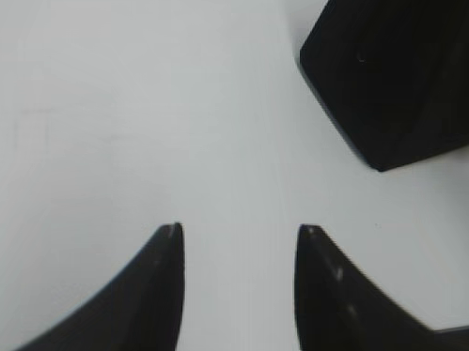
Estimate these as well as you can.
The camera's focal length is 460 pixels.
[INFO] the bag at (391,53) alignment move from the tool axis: 10.6 cm right, 1.3 cm up
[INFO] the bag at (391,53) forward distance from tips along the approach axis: 22.2 cm
